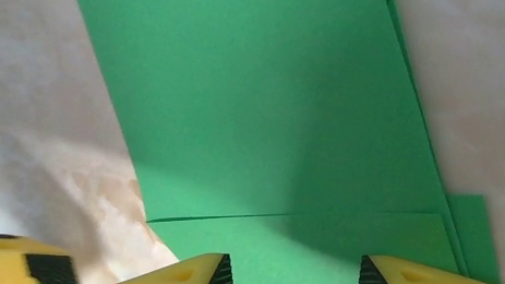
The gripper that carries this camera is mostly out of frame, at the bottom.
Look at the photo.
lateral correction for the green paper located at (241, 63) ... Left.
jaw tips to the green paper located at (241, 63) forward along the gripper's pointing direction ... 0.03 m.
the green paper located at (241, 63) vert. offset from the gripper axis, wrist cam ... Up by 0.04 m.
